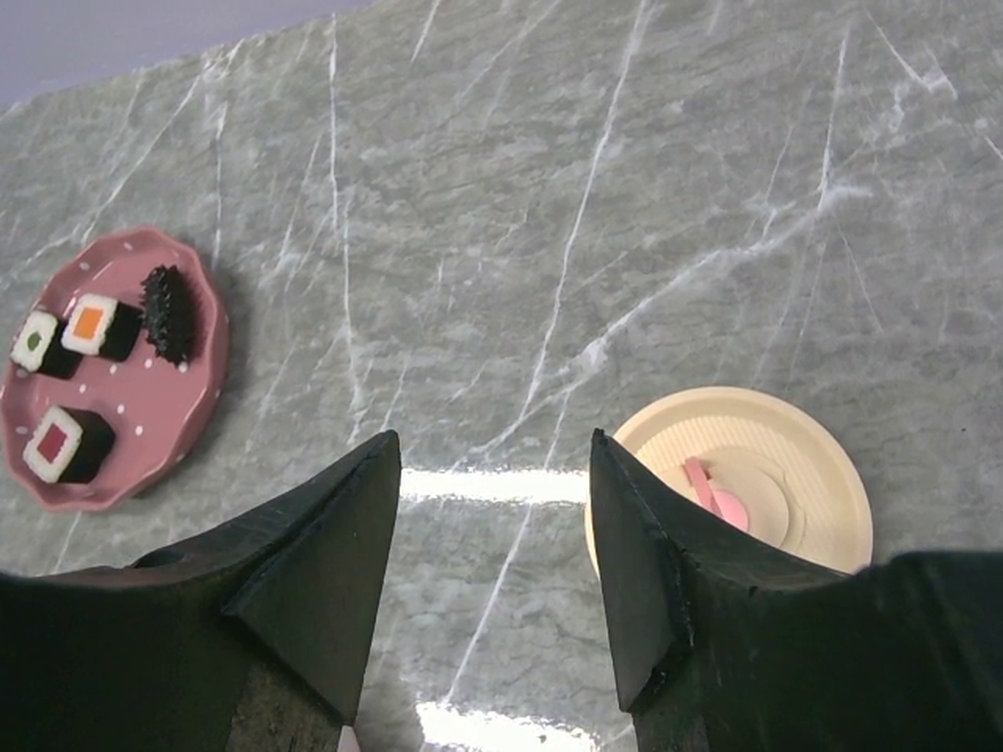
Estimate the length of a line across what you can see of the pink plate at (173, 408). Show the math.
Real size ≈ 19.1 cm
Opposite edges: (37, 497), (192, 249)
Apparent size = √((192 - 37)² + (497 - 249)²) = 292 px
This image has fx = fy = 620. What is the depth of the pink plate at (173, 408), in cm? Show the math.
Depth = focal length · real size / apparent size = 620 · 19.1 / 292 = 40.6 cm
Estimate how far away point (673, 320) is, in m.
0.306
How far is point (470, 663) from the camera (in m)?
0.298
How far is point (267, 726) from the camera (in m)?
0.076
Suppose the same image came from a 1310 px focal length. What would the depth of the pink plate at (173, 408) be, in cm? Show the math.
Depth = focal length · real size / apparent size = 1310 · 19.1 / 292 = 85.7 cm
